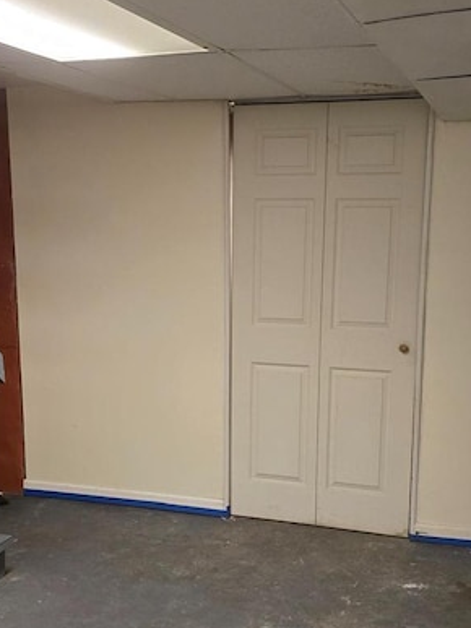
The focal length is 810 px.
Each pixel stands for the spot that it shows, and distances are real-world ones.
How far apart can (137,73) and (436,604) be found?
263cm

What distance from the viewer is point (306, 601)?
3.50 meters

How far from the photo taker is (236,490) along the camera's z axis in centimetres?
451

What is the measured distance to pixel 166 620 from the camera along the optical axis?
3.28m

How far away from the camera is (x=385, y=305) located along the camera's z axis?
4.21 meters

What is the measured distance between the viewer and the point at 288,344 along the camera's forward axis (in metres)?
4.37

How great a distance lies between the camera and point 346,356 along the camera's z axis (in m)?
4.29

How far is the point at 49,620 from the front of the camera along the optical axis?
128 inches

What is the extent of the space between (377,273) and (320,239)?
0.34 m

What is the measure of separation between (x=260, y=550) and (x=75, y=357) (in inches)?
62.6

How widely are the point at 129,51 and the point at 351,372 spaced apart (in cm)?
200

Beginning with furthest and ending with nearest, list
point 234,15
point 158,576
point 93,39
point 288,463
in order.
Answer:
point 288,463 > point 158,576 > point 93,39 > point 234,15

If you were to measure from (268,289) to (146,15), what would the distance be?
82.6 inches

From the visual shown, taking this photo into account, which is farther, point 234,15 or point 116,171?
point 116,171

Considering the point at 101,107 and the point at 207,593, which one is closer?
the point at 207,593

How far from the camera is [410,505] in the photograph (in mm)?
4226

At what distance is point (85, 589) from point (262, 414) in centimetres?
141

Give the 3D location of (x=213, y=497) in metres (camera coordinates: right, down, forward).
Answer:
(-0.13, 1.06, 4.54)

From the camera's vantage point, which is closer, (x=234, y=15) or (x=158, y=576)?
(x=234, y=15)

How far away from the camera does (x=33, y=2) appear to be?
103 inches

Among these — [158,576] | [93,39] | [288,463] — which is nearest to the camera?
[93,39]

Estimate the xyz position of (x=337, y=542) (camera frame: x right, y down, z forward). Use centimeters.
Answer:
(54, 121, 416)

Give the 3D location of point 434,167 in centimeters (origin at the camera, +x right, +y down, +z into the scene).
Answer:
(97, -70, 407)
